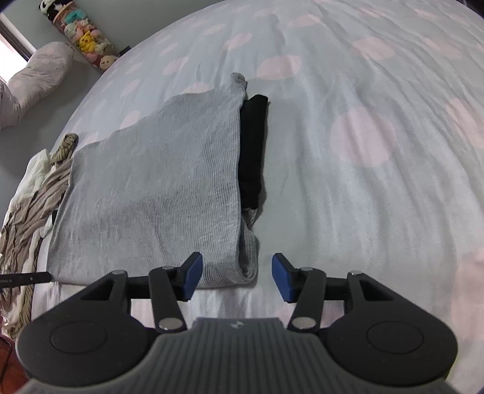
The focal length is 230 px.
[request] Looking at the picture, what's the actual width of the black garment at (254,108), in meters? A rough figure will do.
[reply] 0.02 meters
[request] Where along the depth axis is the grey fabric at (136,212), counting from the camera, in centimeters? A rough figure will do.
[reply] 25 centimeters
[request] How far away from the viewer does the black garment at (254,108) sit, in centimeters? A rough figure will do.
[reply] 24 centimeters
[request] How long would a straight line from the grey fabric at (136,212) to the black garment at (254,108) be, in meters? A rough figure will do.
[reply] 0.18 meters
